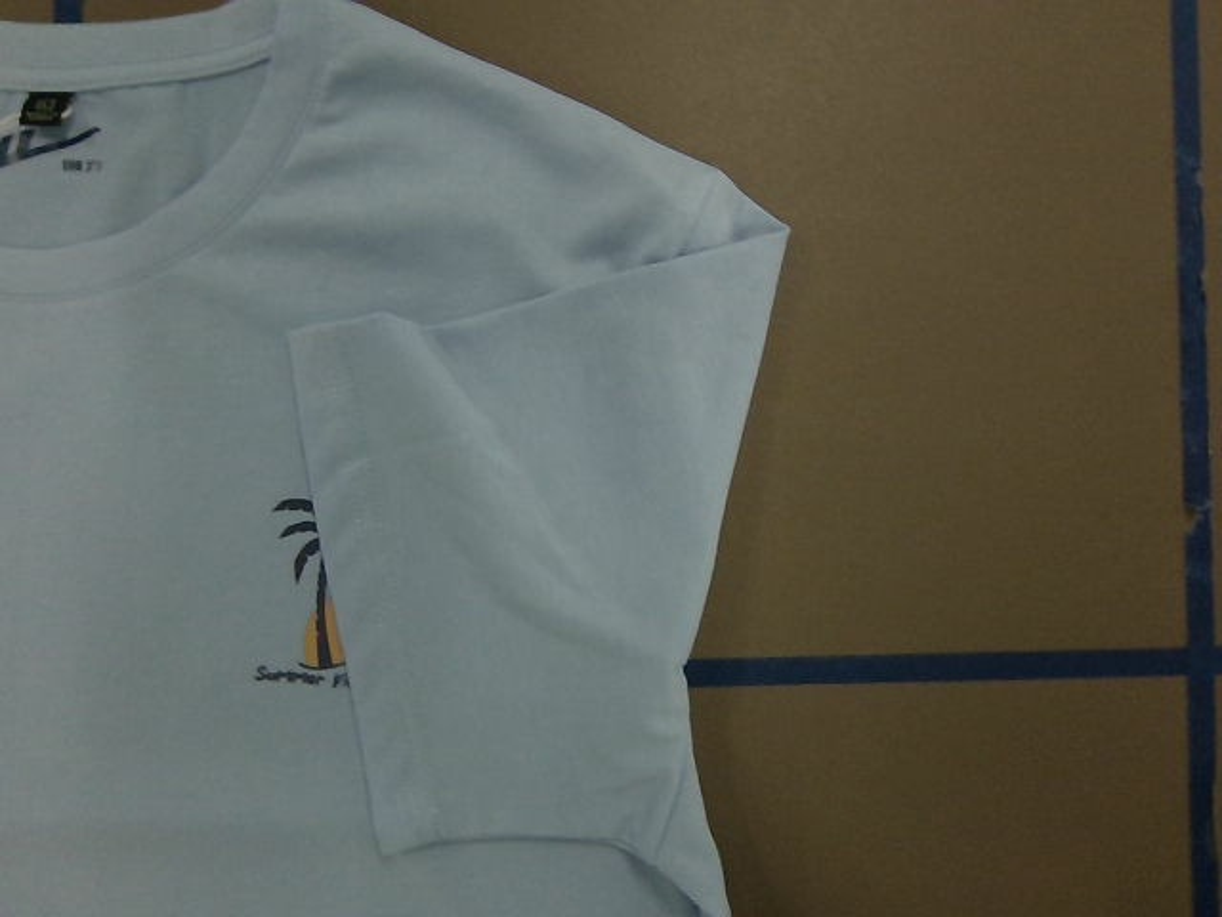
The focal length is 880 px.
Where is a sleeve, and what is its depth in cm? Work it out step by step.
Pixel: (520, 463)
Edges: (315, 506), (715, 542)
Size in pixels = sqrt((715 - 315)^2 + (542 - 506)^2) = 402 px
Physical size ≈ 13.4 cm
Distance = focal length * physical size / size in pixels = 880 * 13.4 / 402 = 29.3 cm
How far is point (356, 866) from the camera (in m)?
0.292
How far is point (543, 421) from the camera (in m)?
0.302
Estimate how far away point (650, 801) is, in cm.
29.6
